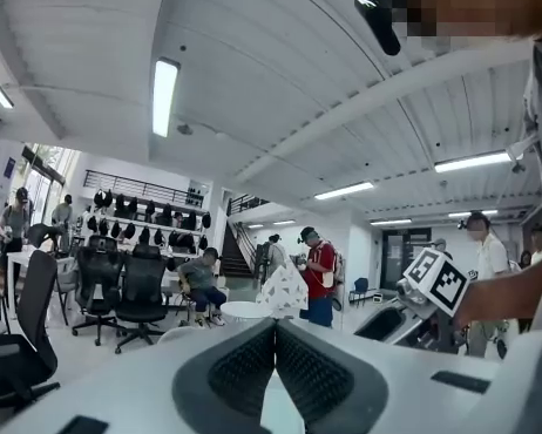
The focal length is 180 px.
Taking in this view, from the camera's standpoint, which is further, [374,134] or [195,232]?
[195,232]

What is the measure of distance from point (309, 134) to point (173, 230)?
2528mm

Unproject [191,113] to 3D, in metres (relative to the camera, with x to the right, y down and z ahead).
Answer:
(-1.052, -1.411, 2.124)

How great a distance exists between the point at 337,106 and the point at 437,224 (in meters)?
5.293

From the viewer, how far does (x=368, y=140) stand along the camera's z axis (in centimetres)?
224.7

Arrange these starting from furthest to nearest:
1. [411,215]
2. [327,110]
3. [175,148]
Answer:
[411,215] > [175,148] > [327,110]

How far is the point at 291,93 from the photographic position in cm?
174.5

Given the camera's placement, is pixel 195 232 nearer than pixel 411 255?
Yes

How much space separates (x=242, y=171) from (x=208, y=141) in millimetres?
1088

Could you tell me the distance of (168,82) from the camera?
1249mm

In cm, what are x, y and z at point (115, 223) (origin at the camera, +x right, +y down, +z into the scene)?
(-237.0, 4.6, 220.6)

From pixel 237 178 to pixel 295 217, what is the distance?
2.228 meters

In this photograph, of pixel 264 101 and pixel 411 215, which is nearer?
pixel 264 101

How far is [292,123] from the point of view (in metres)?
2.226

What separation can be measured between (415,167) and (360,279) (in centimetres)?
336.9

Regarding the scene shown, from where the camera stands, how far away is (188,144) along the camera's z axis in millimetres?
2860

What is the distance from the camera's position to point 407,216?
4391mm

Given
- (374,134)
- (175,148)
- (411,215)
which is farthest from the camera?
(411,215)

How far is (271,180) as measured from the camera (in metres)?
4.023

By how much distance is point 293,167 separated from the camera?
10.981ft

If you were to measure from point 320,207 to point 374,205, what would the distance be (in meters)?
1.573

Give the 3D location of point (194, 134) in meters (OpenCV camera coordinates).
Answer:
(-1.201, -1.322, 2.577)

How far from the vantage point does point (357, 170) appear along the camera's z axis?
3093 millimetres
